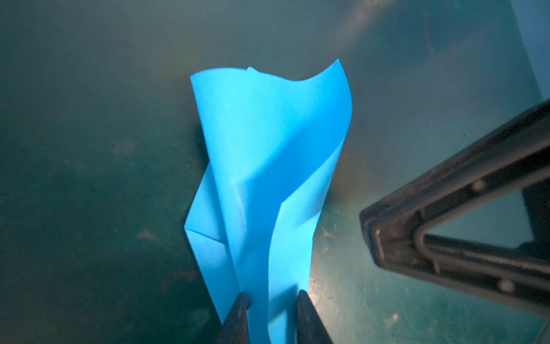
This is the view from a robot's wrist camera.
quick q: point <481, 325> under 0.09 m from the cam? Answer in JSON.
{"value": false}
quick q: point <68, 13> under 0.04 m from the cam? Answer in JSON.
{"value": false}
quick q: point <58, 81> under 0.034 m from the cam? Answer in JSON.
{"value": false}
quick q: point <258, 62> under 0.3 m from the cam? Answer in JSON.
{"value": true}
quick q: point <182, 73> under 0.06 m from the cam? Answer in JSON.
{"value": false}
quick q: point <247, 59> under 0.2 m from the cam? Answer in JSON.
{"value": true}
